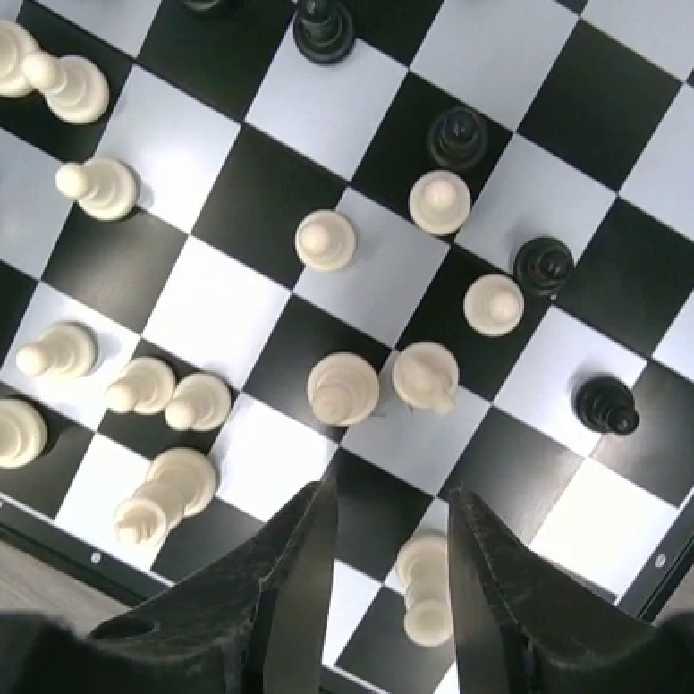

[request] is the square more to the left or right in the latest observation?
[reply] Left.
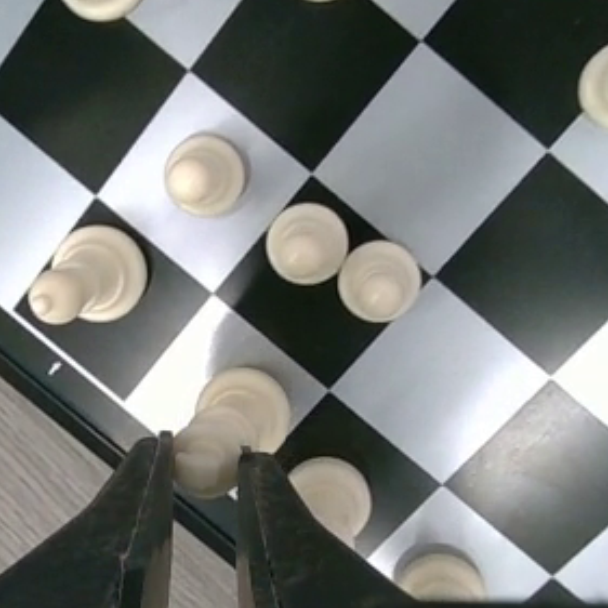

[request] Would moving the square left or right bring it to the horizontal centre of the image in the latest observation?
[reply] Left.
